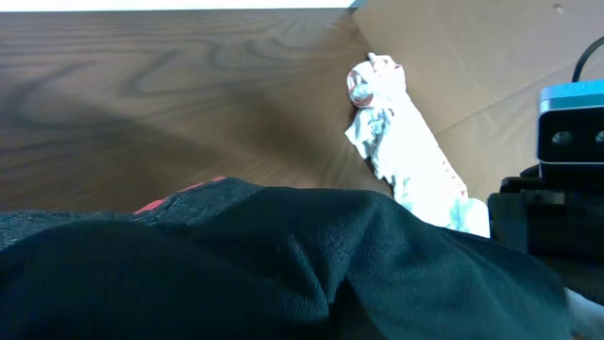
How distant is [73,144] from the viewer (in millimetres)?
286

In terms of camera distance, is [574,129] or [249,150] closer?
[574,129]

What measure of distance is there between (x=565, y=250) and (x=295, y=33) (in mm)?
576

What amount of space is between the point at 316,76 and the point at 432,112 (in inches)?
15.55

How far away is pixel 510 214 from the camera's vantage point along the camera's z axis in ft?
0.624

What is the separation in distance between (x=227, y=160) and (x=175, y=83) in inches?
4.61

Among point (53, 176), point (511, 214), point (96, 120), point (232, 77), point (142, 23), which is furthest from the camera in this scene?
point (232, 77)

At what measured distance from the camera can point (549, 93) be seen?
0.543 feet

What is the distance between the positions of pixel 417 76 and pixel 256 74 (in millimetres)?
511

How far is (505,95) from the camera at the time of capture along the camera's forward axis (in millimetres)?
727

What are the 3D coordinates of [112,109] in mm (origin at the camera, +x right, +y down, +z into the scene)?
(-203, -65, 323)

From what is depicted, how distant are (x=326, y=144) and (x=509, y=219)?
370 mm

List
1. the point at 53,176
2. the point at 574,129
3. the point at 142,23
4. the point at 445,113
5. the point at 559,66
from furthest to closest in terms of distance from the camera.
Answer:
1. the point at 445,113
2. the point at 559,66
3. the point at 142,23
4. the point at 53,176
5. the point at 574,129

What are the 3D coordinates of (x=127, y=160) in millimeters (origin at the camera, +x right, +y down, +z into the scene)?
(-181, -11, 312)

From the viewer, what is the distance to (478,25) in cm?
70.4

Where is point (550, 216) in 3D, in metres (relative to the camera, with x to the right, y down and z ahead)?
(0.152, 0.029, 0.188)

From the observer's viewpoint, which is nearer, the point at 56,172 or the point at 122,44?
the point at 56,172

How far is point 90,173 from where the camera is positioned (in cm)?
28.5

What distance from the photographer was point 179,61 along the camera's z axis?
1.327ft

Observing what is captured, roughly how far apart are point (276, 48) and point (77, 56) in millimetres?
320

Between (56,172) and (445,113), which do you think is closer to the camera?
(56,172)

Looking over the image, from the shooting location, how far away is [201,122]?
389 mm

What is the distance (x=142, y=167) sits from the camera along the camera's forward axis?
31.9 centimetres
